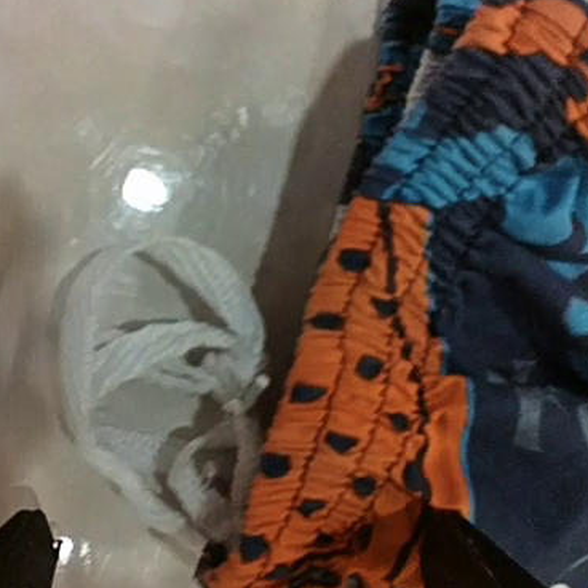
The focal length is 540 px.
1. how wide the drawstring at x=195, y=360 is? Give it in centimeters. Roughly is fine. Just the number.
4
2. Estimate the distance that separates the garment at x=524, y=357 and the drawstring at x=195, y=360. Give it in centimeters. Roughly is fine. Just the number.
7
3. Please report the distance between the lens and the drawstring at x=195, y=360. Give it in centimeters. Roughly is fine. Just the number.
11
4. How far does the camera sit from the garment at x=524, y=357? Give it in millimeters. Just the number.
96
